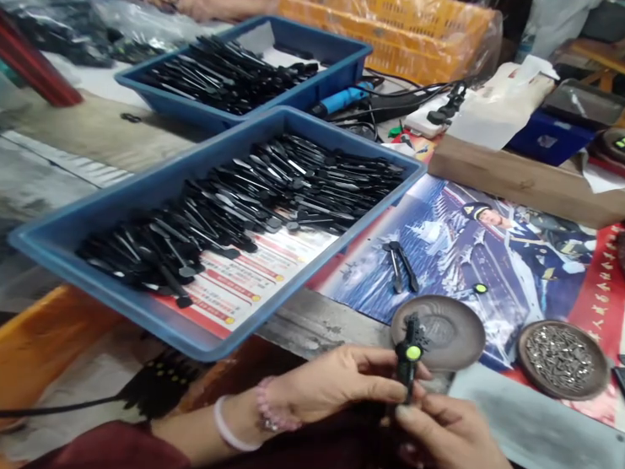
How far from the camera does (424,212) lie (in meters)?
0.433

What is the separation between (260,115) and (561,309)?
59.9 centimetres

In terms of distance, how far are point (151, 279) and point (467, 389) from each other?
41.3cm

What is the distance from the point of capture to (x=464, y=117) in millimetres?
378

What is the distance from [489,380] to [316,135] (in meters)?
0.534

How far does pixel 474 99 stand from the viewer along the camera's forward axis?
0.358 meters

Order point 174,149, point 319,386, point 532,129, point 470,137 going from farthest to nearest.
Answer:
point 174,149
point 470,137
point 532,129
point 319,386

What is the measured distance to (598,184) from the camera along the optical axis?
336 millimetres

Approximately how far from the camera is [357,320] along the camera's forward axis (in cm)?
32.1

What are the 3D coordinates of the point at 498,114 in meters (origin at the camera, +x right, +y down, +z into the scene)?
(0.249, -0.212, 0.348)

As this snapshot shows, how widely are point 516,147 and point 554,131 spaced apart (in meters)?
0.046

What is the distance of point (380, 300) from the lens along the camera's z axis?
33.4cm

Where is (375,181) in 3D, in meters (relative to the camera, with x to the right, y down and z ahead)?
(0.100, -0.108, 0.419)

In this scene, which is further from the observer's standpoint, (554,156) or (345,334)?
(554,156)

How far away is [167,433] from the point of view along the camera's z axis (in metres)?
0.230

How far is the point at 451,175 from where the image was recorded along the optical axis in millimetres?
468

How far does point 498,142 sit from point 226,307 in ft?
1.586

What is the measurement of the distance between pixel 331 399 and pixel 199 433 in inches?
4.76

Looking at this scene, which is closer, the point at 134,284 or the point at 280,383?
the point at 280,383

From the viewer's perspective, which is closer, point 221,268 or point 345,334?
point 345,334

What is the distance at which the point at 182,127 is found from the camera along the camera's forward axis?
60.8cm

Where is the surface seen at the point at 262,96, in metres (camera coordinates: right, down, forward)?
(-0.079, -0.307, 0.515)

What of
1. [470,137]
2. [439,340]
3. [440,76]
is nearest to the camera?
[439,340]
